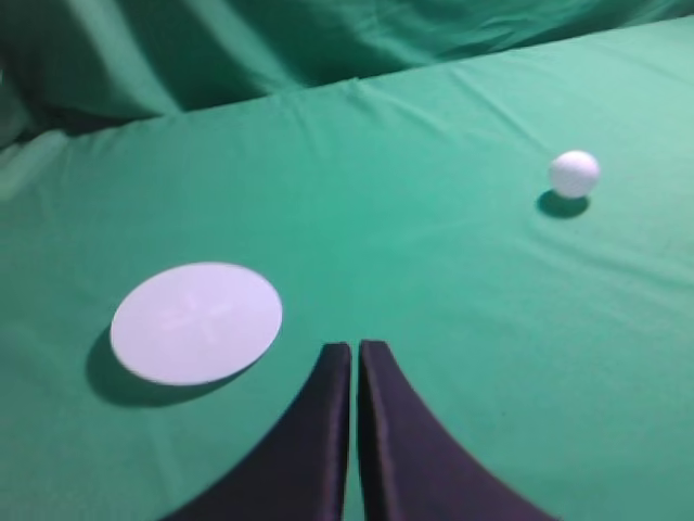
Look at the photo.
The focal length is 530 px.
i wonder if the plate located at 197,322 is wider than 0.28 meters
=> No
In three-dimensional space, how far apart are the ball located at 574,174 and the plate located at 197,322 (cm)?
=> ~32.7 centimeters
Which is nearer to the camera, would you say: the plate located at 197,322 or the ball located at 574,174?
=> The plate
